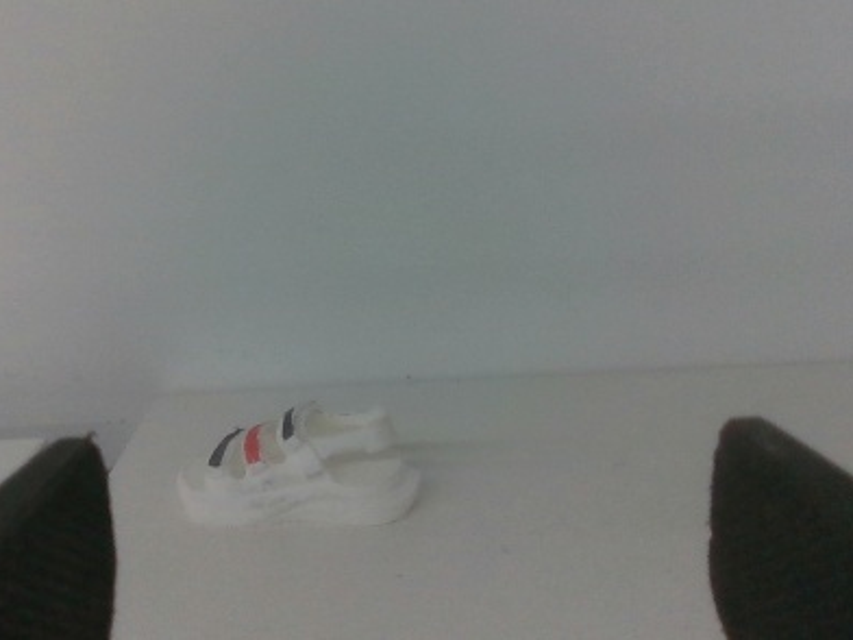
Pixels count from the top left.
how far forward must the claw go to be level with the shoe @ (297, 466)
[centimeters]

Approximately 32.4 centimeters.

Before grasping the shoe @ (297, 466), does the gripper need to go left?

Yep.

